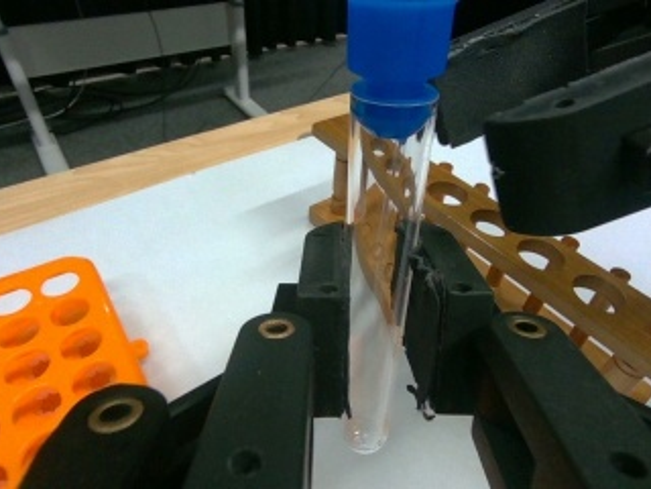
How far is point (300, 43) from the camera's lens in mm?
2445

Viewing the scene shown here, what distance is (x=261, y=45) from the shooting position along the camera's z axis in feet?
7.581

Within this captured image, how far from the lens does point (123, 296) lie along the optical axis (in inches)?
11.35

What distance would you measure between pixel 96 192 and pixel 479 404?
0.408 metres

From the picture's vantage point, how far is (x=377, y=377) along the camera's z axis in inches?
3.70

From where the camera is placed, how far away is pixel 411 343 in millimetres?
88

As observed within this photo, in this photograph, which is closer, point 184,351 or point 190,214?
point 184,351

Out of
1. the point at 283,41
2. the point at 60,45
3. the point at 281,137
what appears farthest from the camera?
the point at 283,41

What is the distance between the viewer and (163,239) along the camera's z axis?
0.331 metres

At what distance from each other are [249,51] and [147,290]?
2.262 meters

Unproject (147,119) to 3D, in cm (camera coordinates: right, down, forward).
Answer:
(-70.7, -49.7, 176.4)

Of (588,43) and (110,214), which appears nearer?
(588,43)

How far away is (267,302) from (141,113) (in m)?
1.758

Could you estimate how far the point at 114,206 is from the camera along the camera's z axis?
1.173ft

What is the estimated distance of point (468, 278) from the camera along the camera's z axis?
3.07 inches

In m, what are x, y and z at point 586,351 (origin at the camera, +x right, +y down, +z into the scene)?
(0.154, 0.063, 0.256)

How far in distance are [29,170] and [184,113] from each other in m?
0.602

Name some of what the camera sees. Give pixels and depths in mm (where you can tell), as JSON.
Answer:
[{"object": "wooden rack", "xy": [536, 267]}, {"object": "blue cap", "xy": [395, 102], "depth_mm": 62}]
